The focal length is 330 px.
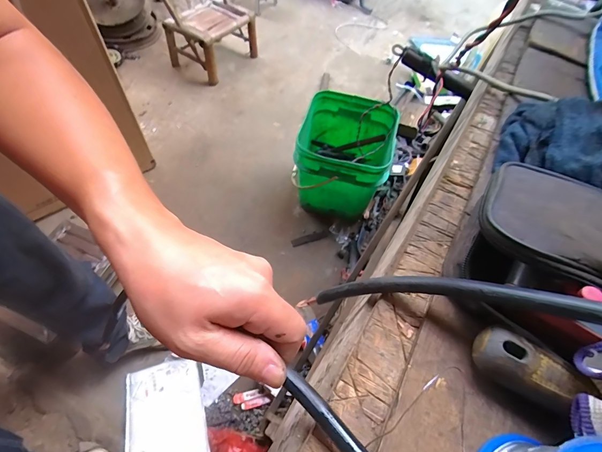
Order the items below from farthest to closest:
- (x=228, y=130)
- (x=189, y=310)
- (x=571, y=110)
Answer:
(x=228, y=130)
(x=571, y=110)
(x=189, y=310)

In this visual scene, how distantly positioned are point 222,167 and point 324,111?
0.501 m

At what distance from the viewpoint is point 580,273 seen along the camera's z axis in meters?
0.183

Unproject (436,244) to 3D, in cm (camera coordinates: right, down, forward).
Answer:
(11.3, 1.5, 27.1)

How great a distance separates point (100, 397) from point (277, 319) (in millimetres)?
981

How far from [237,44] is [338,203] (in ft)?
3.941

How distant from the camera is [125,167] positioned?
0.241 metres

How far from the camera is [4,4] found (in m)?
0.246

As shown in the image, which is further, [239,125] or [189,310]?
[239,125]

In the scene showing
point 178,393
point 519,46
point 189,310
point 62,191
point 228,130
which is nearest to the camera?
point 189,310

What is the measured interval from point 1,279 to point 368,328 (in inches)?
22.48

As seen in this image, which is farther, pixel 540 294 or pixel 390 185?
pixel 390 185

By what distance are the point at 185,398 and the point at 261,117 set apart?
120.7 centimetres

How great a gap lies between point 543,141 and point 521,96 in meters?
0.096

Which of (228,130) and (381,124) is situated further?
(228,130)

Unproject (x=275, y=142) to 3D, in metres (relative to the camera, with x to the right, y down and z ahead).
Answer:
(-0.111, -0.365, 1.428)

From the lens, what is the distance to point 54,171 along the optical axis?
22.3 centimetres

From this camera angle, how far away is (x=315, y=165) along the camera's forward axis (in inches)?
39.77

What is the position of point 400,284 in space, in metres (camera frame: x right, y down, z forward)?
(0.071, 0.042, 0.232)

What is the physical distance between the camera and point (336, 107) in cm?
115.6

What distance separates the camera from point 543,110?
29.4cm

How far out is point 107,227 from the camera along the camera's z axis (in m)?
0.199

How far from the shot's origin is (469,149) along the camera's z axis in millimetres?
328
